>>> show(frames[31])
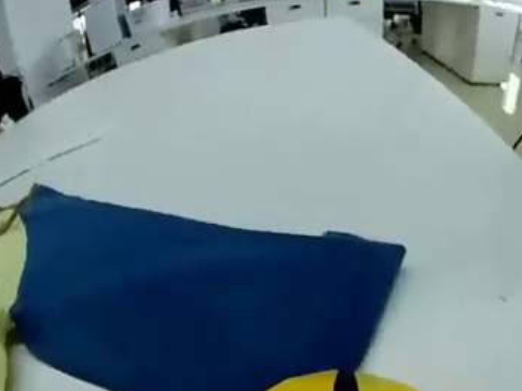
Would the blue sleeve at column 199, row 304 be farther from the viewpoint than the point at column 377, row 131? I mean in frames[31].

No

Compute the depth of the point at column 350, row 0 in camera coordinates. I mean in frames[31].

1802 mm

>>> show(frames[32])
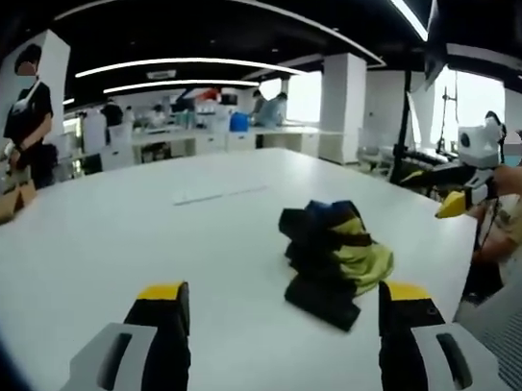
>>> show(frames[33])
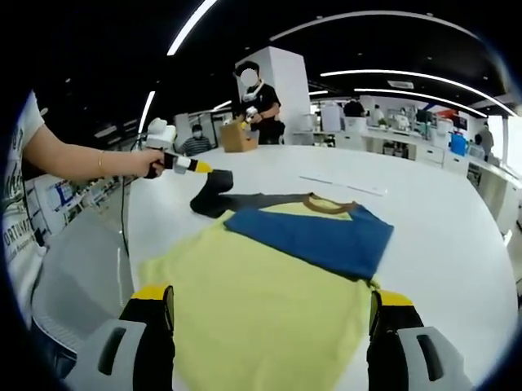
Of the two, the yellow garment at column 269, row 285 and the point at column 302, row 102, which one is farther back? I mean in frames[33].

The point at column 302, row 102

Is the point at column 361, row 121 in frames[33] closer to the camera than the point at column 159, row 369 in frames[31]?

No

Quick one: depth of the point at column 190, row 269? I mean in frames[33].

264 mm

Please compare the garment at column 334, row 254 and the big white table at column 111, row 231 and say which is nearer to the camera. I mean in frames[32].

The garment

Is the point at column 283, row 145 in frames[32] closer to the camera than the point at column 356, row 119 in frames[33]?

No

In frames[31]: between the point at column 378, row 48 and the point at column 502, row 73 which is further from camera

The point at column 502, row 73

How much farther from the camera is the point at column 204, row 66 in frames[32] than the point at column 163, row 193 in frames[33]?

4521 mm

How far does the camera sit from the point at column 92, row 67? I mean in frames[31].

2700 mm

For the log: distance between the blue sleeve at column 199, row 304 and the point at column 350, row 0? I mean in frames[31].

2242 mm

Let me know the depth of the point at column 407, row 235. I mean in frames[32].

351 mm

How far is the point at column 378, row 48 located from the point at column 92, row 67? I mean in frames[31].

3159 mm

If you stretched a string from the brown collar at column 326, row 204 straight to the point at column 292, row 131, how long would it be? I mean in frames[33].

2718 mm

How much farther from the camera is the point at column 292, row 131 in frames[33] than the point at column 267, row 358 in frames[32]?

2579 mm

